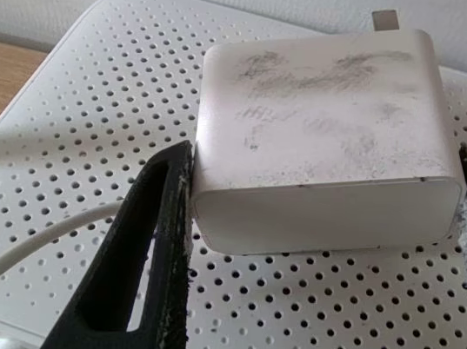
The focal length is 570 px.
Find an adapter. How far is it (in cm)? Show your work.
Position in the image: (328, 130)
Endpoints: (196, 148), (450, 136)
Size in pixels = √((450 − 196)² + (148 − 136)²) = 254 px
Actual size ≈ 5.7 cm
Distance from the camera = focal length × actual size ÷ size in pixels = 570 × 5.7 ÷ 254 = 12.8 cm
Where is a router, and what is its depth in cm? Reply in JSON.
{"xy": [328, 321], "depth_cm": 13.5}
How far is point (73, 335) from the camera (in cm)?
8.6
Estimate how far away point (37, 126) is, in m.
0.161
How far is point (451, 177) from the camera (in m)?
0.119
